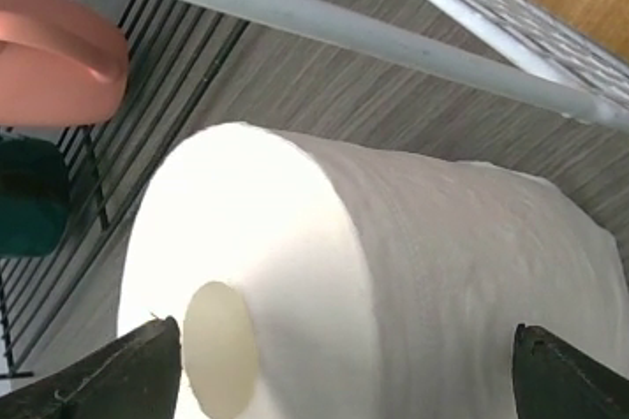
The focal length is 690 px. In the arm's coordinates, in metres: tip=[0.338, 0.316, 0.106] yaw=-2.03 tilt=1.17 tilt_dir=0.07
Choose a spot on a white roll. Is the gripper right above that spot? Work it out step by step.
White roll: pixel (349, 286)
Spot straight below the gripper: (342, 346)
Error right in the image ≈ 0.018 m
Error up in the image ≈ 0.013 m
Image right, in the arm's axes = (cos(yaw), sin(yaw)) = (cos(-2.03), sin(-2.03)) = (-0.443, -0.896)
Image up, in the arm's axes = (-sin(yaw), cos(yaw)) = (0.896, -0.443)
Move = error right × image right + error up × image up = 0.018 × (-0.443, -0.896) + 0.013 × (0.896, -0.443) = (0.004, -0.022) m
Target = tip + move = (0.338, 0.316) + (0.004, -0.022) = (0.342, 0.294) m
Length of the move = √(0.004² + (-0.022)²) = 0.022 m
Lined up (within 0.02 m)? 0.022 ≥ 0.02, so no
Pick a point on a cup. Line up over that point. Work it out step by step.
Cup: pixel (9, 53)
Spot straight below the gripper: (342, 346)
Error right in the image ≈ -0.249 m
Error up in the image ≈ 0.130 m
Image right, in the arm's axes = (cos(yaw), sin(yaw)) = (cos(-2.03), sin(-2.03)) = (-0.443, -0.896)
Image up, in the arm's axes = (-sin(yaw), cos(yaw)) = (0.896, -0.443)
Move = error right × image right + error up × image up = -0.249 × (-0.443, -0.896) + 0.130 × (0.896, -0.443) = (0.227, 0.166) m
Target = tip + move = (0.338, 0.316) + (0.227, 0.166) = (0.565, 0.482) m
Length of the move = √(0.227² + 0.166²) = 0.281 m
Already lined up (within 0.02 m)? 0.281 ≥ 0.02, so no
